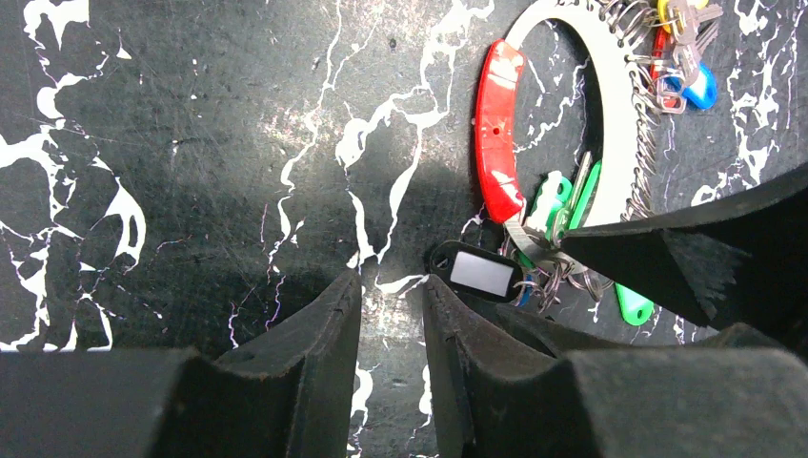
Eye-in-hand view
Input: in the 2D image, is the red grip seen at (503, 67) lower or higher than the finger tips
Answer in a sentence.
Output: In the 2D image, the red grip seen at (503, 67) appears higher than the finger tips.
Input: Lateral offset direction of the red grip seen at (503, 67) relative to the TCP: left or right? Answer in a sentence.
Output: To reach the red grip seen at (503, 67), the hand has to go right.
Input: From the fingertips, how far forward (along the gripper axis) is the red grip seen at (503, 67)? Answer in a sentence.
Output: Counting only the direction the gripper points, the red grip seen at (503, 67) is ahead of the jaw tips by 0.094m.
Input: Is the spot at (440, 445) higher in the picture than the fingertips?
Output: No.
